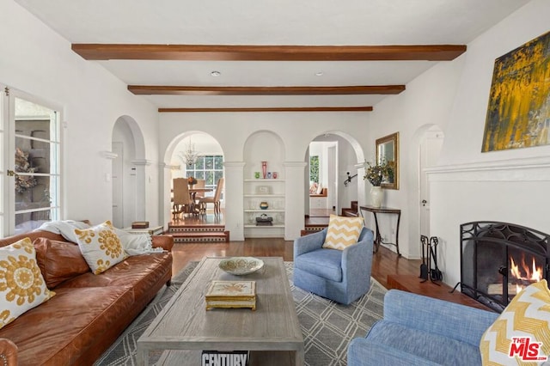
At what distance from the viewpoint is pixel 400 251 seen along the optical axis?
182 inches

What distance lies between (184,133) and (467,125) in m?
5.01

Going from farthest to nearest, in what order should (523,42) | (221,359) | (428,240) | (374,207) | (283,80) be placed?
(374,207)
(283,80)
(428,240)
(523,42)
(221,359)

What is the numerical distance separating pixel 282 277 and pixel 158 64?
3.14 metres

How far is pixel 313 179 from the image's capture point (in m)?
10.7

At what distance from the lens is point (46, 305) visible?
181 centimetres

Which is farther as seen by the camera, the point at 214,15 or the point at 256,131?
the point at 256,131

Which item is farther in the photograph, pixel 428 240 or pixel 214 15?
pixel 428 240

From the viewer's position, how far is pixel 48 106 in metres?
2.75

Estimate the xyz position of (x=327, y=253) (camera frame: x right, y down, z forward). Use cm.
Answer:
(59, 79, 302)

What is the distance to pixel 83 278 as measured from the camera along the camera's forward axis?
2.31 meters

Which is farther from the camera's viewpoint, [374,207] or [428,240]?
[374,207]

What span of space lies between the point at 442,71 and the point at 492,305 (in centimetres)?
278

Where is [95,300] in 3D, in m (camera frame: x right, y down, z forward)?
(-1.27, 0.83, 1.92)

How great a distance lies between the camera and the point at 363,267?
2.89 metres

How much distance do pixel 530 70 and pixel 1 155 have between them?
14.6 ft

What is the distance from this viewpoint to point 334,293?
2.76m

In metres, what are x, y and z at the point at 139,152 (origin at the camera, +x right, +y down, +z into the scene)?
(-2.56, -0.58, 5.10)

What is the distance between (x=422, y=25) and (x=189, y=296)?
10.7 ft

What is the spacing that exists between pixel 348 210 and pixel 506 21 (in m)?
5.25

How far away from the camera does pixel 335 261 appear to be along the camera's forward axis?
9.21 ft

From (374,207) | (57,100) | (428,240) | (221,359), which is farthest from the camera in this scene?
(374,207)

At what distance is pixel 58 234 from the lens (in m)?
2.55
